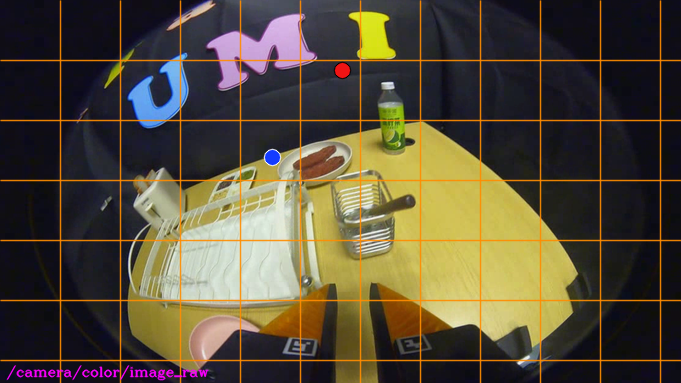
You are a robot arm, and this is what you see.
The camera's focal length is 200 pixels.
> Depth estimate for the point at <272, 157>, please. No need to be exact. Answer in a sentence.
Measured from the camera, the point at <272, 157> is 69 cm away.
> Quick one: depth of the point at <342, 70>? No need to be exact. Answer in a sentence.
The image puts the point at <342, 70> at a depth of 60 cm.
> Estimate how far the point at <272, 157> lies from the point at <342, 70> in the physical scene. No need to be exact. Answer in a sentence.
The estimated distance from the point at <272, 157> to the point at <342, 70> is 45 cm.
